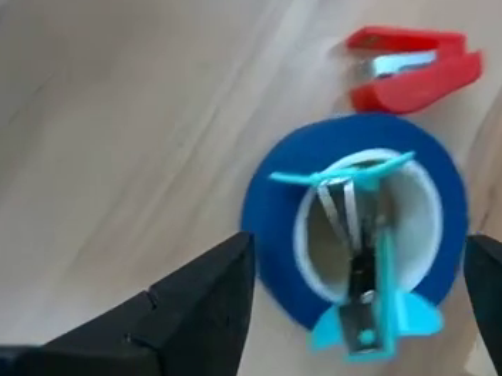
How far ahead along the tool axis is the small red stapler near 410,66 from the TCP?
5.4 cm.

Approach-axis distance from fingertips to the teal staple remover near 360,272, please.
1.0 cm.

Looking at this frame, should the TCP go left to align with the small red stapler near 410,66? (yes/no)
No.

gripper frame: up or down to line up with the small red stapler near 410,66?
Up.

